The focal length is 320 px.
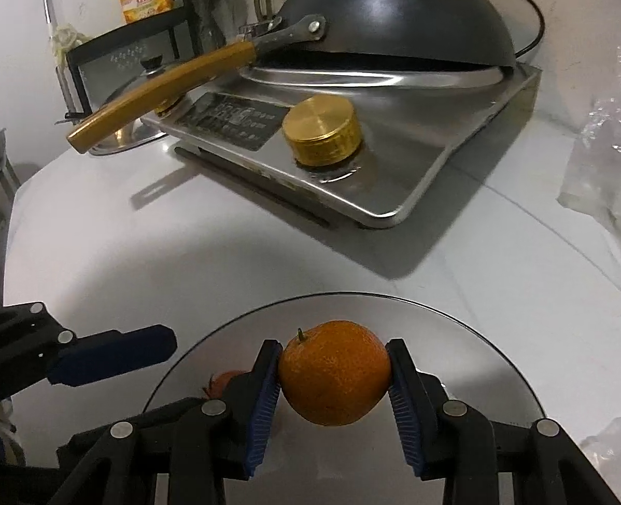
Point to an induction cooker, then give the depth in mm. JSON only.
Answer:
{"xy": [390, 173], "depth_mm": 148}

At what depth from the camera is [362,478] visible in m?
0.109

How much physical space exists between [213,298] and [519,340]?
18.8 cm

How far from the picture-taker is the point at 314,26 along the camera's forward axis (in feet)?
0.770

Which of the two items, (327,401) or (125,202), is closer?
(327,401)

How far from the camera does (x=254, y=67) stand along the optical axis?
255 mm

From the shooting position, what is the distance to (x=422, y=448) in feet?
0.206

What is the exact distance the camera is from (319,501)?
10.4 cm

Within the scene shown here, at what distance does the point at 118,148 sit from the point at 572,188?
0.580 meters

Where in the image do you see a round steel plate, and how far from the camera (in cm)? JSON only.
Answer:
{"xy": [467, 365], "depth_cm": 12.1}

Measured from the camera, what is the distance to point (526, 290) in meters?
0.171

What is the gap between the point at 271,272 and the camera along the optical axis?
206 millimetres

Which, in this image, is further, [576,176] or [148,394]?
[576,176]

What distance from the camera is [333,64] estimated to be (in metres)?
0.233

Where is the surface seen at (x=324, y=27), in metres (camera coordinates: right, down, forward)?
(0.009, -0.201, 0.233)

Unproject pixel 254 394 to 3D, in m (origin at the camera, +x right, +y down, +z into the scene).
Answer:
(-0.017, 0.041, 0.085)

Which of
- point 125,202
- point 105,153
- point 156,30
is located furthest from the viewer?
point 156,30

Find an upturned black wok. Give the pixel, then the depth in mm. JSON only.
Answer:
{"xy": [400, 13], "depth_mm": 216}

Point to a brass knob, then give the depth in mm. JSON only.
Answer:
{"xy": [322, 132], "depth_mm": 142}

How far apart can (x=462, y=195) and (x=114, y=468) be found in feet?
0.897

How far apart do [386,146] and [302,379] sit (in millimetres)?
123
